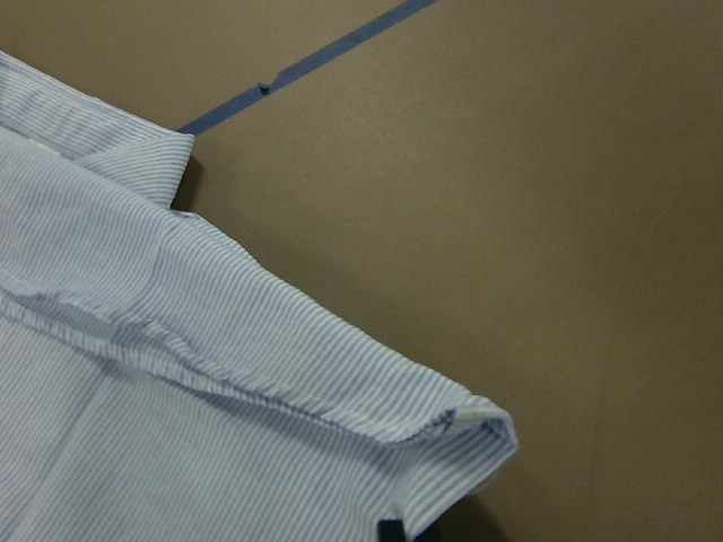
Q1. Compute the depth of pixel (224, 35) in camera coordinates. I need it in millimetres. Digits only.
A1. 294

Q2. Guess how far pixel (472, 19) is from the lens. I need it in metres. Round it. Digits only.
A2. 0.27

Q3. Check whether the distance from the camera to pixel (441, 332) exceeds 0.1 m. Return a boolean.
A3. True

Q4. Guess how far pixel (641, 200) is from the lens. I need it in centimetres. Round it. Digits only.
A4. 23

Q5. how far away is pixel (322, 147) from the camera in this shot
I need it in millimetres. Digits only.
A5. 258

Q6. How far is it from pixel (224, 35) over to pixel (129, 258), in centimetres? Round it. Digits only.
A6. 15

